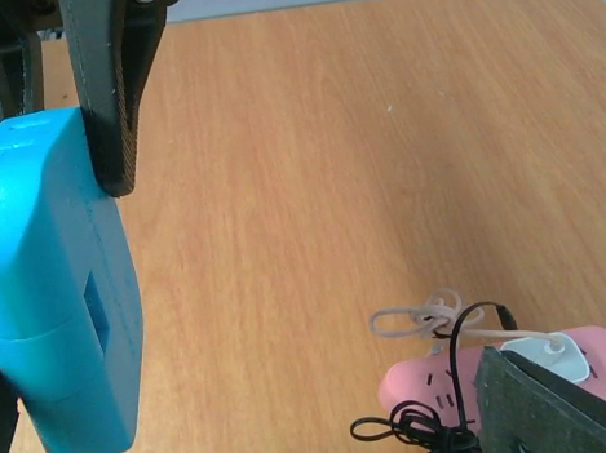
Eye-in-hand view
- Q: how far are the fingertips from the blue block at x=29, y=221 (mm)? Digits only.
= 49
